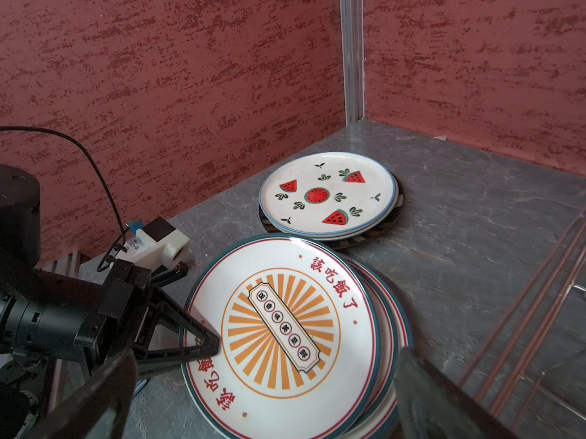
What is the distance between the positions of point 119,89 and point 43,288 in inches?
14.84

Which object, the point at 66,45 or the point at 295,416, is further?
the point at 66,45

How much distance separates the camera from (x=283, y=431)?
21.0 centimetres

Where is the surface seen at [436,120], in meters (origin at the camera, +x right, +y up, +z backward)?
(0.289, 0.191, -0.580)

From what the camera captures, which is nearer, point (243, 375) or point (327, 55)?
point (243, 375)

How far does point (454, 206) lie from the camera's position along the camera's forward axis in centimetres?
41.3

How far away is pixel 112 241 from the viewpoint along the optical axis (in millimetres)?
527

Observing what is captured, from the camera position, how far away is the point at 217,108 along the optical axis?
53.6 cm

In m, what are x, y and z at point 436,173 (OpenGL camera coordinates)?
(0.238, 0.074, -0.478)

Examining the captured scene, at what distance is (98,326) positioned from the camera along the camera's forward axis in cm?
16.5

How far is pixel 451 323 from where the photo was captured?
0.290m

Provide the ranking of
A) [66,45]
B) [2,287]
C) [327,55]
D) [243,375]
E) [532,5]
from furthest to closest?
[327,55]
[532,5]
[66,45]
[243,375]
[2,287]

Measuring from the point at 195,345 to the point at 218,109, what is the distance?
1.477 ft

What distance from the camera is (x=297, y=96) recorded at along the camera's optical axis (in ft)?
2.071

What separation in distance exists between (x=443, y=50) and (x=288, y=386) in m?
0.568

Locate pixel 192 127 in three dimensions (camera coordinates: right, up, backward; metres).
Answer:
(-0.211, 0.179, -0.523)

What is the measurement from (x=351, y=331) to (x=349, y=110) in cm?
60.6

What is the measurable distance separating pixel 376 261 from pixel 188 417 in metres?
0.272

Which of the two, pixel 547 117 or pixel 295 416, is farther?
pixel 547 117

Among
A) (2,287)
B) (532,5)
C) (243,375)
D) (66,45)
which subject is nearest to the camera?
(2,287)

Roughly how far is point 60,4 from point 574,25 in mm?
693

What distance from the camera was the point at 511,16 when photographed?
1.354 ft

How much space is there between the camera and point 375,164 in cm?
45.4
